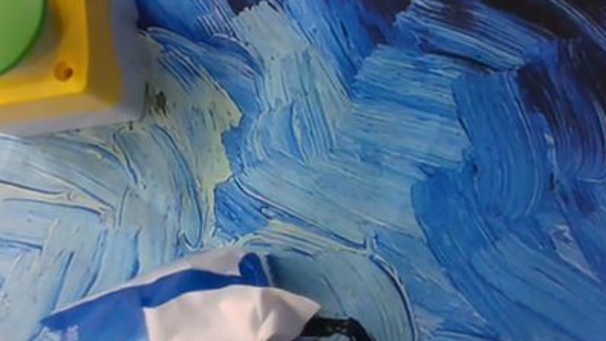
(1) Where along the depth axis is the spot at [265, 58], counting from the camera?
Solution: 12.6 inches
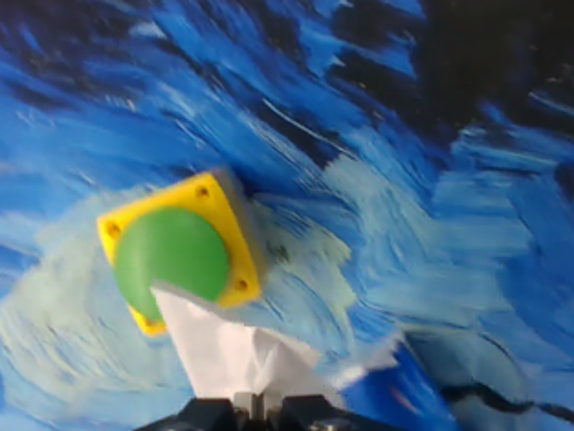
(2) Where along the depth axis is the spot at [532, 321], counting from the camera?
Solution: 19.0 inches
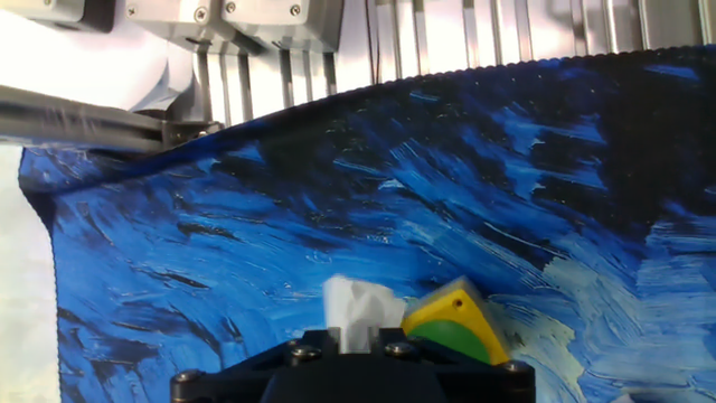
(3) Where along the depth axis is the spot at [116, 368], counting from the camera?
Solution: 18.6 inches
